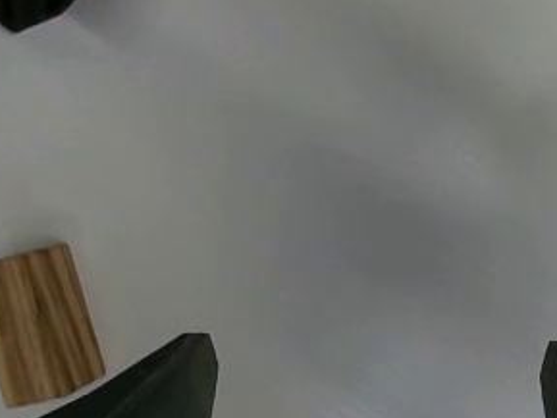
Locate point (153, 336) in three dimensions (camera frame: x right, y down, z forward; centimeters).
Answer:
(-5.2, 5.4, 32.8)

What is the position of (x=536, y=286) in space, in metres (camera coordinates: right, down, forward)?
(0.096, 0.029, 0.272)

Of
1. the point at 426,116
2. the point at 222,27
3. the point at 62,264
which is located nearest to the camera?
the point at 426,116

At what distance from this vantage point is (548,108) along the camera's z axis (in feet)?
0.87

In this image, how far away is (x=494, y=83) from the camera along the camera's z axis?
0.27 metres

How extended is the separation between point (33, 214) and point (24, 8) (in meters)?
0.12

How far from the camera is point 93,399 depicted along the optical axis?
0.11m

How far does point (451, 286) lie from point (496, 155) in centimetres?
5.2

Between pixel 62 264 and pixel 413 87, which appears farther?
pixel 62 264

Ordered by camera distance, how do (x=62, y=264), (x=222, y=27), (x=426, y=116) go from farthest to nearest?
(x=62, y=264) → (x=222, y=27) → (x=426, y=116)

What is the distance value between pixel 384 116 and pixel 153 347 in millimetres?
138

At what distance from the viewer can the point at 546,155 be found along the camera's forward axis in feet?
0.88

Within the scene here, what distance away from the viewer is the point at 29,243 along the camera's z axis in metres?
0.34

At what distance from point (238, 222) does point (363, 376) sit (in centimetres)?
7.9

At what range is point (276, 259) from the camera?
30.5 centimetres

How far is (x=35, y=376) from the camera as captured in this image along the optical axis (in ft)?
1.03

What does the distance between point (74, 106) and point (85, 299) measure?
8.1 centimetres

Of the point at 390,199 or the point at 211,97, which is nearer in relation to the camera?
the point at 390,199

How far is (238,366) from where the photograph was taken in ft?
1.04

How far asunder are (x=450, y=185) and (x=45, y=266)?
0.17 m

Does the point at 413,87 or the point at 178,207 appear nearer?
the point at 413,87

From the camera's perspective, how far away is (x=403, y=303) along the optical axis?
290mm

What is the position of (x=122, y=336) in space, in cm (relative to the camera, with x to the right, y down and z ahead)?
(-6.5, 5.5, 33.2)
